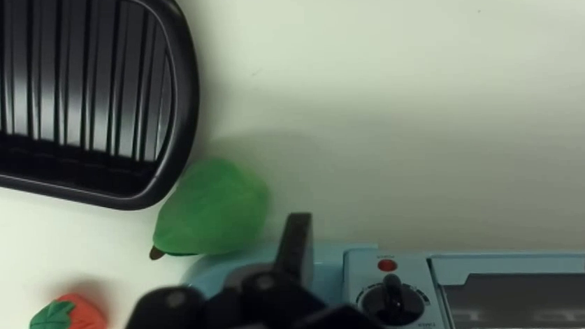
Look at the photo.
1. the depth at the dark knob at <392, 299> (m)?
About 0.293 m from the camera.
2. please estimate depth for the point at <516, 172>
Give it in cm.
35.4 cm.
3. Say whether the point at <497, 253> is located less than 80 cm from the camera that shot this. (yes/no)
Yes
